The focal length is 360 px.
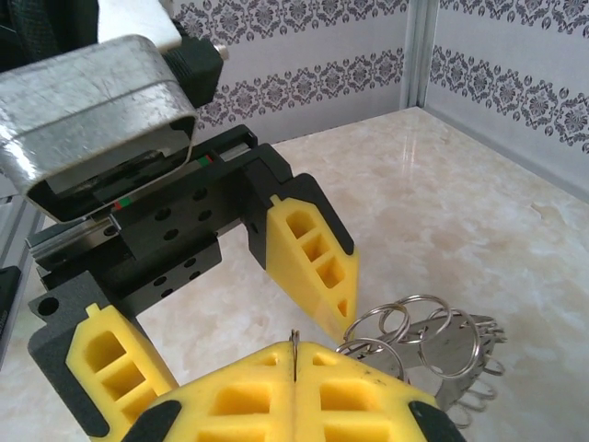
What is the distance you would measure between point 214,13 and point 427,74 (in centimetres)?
43.5

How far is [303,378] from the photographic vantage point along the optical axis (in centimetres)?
7.1

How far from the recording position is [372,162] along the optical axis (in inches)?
23.33

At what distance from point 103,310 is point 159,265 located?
4.5cm

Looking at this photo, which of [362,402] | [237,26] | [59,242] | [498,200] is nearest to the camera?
[362,402]

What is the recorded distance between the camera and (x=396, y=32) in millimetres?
702

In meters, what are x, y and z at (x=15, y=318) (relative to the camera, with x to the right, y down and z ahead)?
(-0.322, 0.108, 0.413)

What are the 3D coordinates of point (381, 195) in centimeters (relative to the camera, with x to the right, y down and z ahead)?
(12.5, -4.2, 52.2)

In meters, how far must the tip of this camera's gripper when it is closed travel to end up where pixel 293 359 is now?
0.015

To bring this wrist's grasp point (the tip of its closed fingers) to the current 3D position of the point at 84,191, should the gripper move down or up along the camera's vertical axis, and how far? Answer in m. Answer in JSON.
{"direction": "up", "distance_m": 0.044}

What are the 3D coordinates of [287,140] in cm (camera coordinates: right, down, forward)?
(-1.3, -15.9, 68.1)

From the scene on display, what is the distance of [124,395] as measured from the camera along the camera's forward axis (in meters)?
0.114

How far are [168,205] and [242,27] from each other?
22.47 inches

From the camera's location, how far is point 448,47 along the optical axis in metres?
0.668

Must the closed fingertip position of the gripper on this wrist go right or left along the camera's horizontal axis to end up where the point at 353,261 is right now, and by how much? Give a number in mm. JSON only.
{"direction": "right", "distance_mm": 24}

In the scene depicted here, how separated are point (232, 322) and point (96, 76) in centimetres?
33.2

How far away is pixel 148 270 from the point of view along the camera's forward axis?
0.521 ft

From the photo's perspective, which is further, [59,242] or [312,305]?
[312,305]

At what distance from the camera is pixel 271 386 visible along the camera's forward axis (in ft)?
0.226

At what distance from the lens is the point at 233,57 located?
62.6 centimetres

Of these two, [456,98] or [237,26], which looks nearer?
[237,26]

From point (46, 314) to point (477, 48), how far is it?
0.710 meters

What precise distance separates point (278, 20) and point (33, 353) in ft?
2.107

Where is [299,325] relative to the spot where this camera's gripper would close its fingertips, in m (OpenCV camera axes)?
(0.004, 0.067, 0.276)

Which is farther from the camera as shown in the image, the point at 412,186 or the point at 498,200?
the point at 412,186

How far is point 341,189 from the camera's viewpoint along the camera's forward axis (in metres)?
0.544

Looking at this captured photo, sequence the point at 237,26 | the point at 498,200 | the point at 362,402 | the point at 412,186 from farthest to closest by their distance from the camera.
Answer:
the point at 237,26
the point at 412,186
the point at 498,200
the point at 362,402
